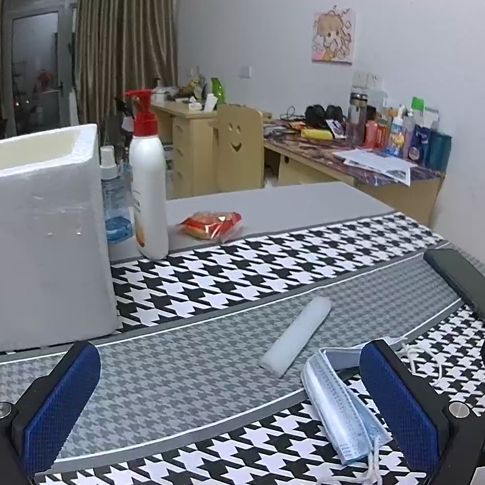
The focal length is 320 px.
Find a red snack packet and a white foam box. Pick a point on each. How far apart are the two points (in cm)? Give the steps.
Red snack packet: at (205, 225), depth: about 41.8 cm
White foam box: at (3, 228), depth: about 18.0 cm
Gap in the image plane: about 12.8 cm
Depth gap = 41.8 - 18.0 = 23.8 cm
Distance = sqrt(gap in the image plane^2 + depth gap^2) = sqrt(12.8^2 + 23.8^2) = 27.0 cm
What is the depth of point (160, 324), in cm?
28.6
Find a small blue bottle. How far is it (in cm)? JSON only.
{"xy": [114, 193], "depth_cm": 37.6}
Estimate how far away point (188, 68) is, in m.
3.005
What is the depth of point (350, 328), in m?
0.290
